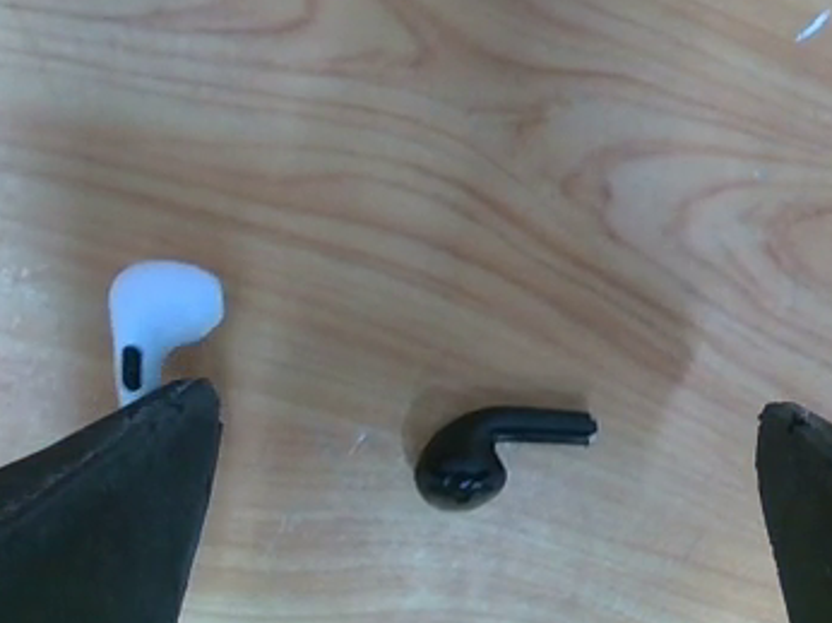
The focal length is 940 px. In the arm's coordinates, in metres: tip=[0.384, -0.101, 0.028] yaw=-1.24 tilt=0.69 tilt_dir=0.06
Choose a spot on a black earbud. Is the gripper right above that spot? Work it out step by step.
Black earbud: pixel (460, 470)
Going straight down, the gripper lands at: (463, 387)
Offset right in the image ≈ -0.002 m
Offset up in the image ≈ -0.011 m
Image right, in the arm's axes = (cos(yaw), sin(yaw)) = (cos(-1.24), sin(-1.24)) = (0.325, -0.946)
Image up, in the arm's axes = (-sin(yaw), cos(yaw)) = (0.946, 0.325)
Move = offset right * image right + offset up * image up = -0.002 * (0.325, -0.946) + (-0.011) * (0.946, 0.325) = (-0.011, -0.002) m
Goal = tip + move = (0.384, -0.101) + (-0.011, -0.002) = (0.373, -0.103) m
Length of the move = sqrt((-0.011)^2 + (-0.002)^2) = 0.011 m
Lined up (within 0.02 m)? 0.011 < 0.02, so yes
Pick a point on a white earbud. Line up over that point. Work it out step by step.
White earbud: pixel (167, 301)
Going straight down, the gripper lands at: (463, 387)
Offset right in the image ≈ -0.048 m
Offset up in the image ≈ 0.018 m
Image right, in the arm's axes = (cos(yaw), sin(yaw)) = (cos(-1.24), sin(-1.24)) = (0.325, -0.946)
Image up, in the arm's axes = (-sin(yaw), cos(yaw)) = (0.946, 0.325)
Move = offset right * image right + offset up * image up = -0.048 * (0.325, -0.946) + 0.018 * (0.946, 0.325) = (0.001, 0.051) m
Goal = tip + move = (0.384, -0.101) + (0.001, 0.051) = (0.385, -0.050) m
Length of the move = sqrt(0.001^2 + 0.051^2) = 0.051 m
Already lined up (within 0.02 m)? 0.051 >= 0.02, so no
